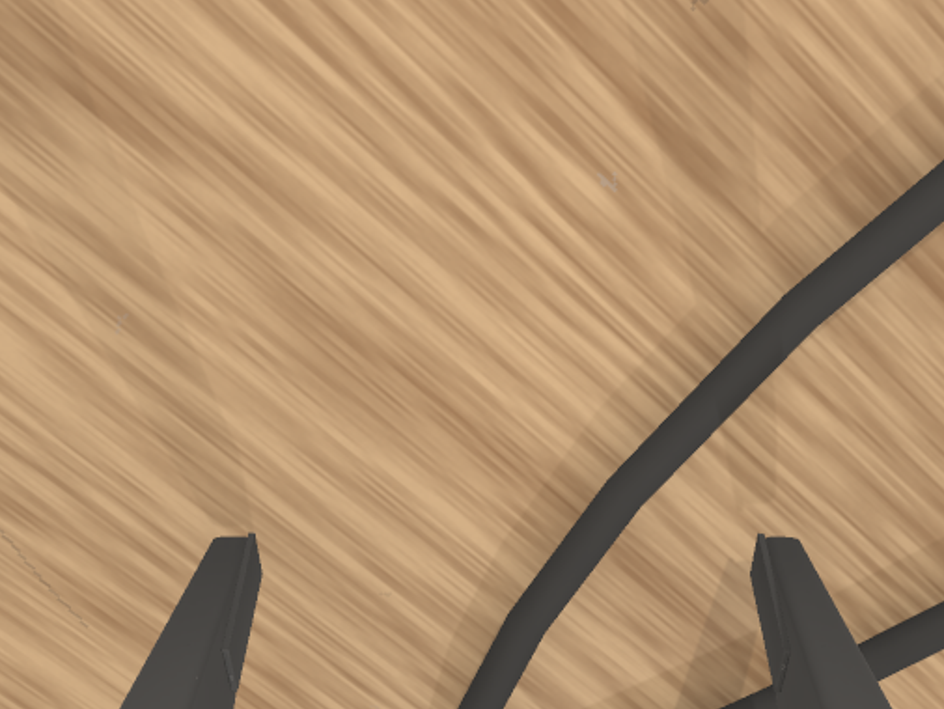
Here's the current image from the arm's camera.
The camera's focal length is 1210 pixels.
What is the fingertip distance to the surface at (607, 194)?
42mm
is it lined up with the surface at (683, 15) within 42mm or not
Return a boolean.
false
